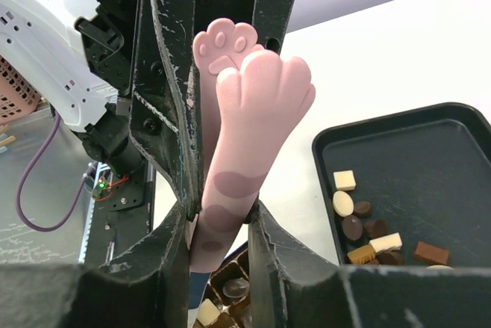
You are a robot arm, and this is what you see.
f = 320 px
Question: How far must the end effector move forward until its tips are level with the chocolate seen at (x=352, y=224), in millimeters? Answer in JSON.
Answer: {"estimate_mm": 130}

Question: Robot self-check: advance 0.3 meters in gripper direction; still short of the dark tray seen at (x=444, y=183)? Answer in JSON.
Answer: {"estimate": false}

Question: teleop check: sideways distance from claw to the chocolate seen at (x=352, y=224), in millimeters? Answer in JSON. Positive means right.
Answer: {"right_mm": 171}

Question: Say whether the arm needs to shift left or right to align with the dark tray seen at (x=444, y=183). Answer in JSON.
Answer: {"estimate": "right"}

